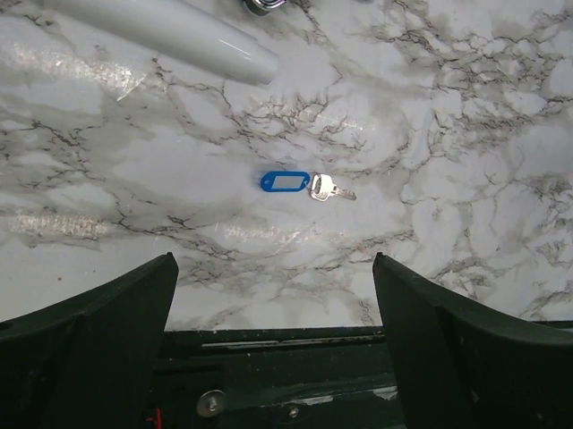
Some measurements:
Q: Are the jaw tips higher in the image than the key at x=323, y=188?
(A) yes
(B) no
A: B
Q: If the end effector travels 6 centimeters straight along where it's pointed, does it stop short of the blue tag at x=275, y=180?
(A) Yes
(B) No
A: A
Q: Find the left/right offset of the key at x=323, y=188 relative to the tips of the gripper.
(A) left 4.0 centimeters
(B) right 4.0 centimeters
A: B
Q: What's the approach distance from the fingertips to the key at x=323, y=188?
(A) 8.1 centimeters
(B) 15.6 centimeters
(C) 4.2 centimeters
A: B
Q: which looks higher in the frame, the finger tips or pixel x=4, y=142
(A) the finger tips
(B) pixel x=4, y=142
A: B
